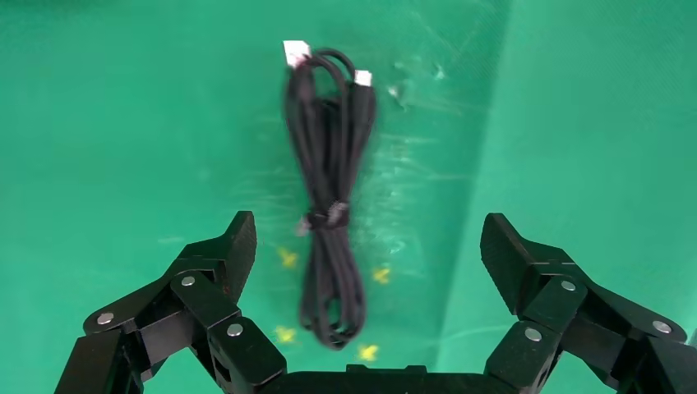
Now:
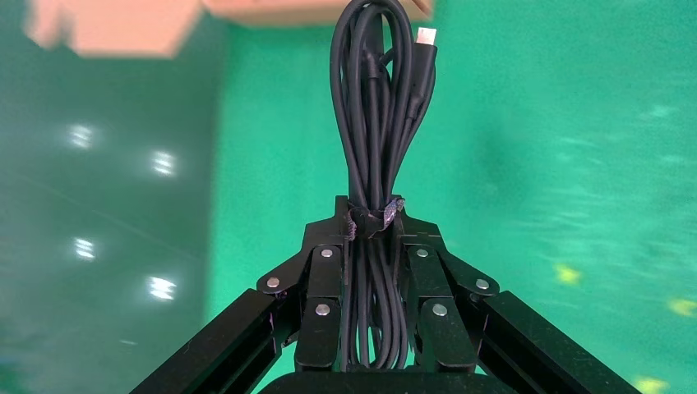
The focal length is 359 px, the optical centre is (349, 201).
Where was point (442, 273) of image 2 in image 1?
on the gripper
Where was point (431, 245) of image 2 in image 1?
on the gripper
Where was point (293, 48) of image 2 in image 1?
out of view
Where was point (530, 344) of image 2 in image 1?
on the gripper
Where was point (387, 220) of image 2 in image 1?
on the gripper
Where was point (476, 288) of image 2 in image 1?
on the gripper
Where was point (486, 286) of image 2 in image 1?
on the gripper
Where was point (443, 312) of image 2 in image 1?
on the gripper
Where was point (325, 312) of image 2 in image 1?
on the gripper
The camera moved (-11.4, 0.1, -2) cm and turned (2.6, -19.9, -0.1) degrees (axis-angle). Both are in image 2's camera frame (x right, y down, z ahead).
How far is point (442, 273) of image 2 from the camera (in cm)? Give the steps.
Match in image 1: it moves with the camera, so can't triangulate
Estimated depth ≈ 11.0 cm
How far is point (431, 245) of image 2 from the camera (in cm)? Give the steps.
Match in image 1: it moves with the camera, so can't triangulate
Estimated depth ≈ 12.9 cm
